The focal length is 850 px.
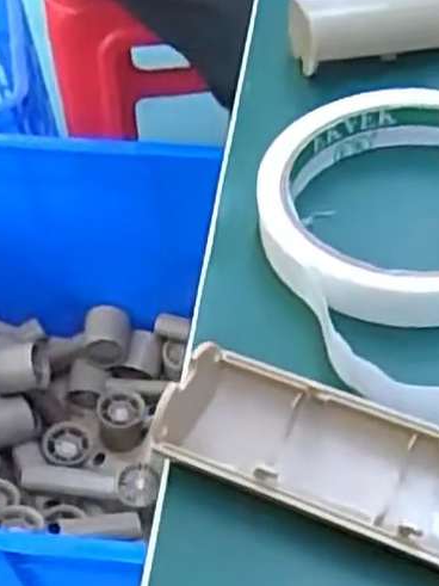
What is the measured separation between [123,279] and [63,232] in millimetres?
88

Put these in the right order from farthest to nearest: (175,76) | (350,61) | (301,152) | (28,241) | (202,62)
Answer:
(175,76), (28,241), (202,62), (350,61), (301,152)

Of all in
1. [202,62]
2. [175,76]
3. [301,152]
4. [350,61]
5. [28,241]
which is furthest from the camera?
[175,76]

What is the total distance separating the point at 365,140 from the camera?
0.960ft

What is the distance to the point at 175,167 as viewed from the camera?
2.997 feet

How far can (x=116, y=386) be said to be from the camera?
1.053 meters

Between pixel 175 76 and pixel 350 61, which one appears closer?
pixel 350 61

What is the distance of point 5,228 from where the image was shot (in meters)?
1.021

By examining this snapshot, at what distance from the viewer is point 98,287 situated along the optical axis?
3.471 ft

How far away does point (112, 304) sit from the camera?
1.071 m

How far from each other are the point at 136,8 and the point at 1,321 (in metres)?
0.415

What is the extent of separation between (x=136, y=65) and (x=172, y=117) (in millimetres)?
134

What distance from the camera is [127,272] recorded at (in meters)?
1.035

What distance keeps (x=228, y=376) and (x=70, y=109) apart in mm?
1334

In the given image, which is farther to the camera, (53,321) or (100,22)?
(53,321)

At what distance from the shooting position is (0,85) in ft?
4.591

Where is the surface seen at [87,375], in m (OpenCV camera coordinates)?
(-0.159, 0.101, 1.051)

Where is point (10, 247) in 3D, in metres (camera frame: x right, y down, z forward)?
(-0.241, -0.049, 1.039)

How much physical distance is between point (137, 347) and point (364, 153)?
2.614ft

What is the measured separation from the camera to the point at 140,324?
1.082m

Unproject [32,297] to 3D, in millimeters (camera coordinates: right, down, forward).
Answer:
(-227, 9, 1083)

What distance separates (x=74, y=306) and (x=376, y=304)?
34.41 inches
